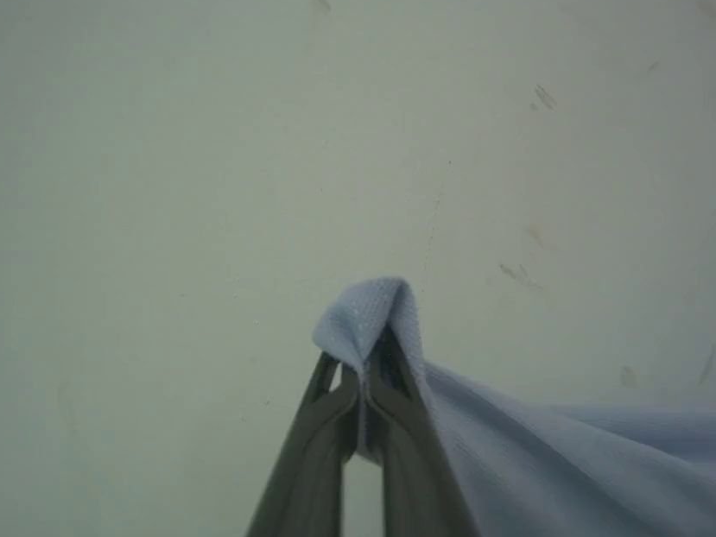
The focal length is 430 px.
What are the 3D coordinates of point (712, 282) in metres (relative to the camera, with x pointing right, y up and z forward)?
(0.201, -0.008, 0.229)

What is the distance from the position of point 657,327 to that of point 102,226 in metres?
0.298

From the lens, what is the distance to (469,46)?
21.2 centimetres

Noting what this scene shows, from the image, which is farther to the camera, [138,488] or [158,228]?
[138,488]

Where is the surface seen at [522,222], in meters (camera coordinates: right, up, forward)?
(0.084, 0.024, 0.215)

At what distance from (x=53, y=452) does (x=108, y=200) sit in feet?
0.465

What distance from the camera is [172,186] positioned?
7.91 inches

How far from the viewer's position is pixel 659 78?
0.209 meters

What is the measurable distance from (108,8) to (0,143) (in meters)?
0.103

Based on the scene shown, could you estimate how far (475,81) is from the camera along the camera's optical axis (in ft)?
0.656

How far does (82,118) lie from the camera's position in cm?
20.7

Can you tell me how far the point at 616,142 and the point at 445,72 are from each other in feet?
0.311

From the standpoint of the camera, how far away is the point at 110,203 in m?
0.200

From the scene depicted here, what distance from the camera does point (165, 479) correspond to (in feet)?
0.769

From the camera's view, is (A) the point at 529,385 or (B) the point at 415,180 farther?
(A) the point at 529,385

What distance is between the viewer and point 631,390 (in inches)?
9.48

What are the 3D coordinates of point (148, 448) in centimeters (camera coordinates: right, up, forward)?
(-11.3, -9.8, 22.9)

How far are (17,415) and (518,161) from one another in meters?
0.289

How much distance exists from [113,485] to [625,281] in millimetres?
304

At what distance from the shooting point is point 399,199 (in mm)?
209

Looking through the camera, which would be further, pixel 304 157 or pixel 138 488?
pixel 138 488
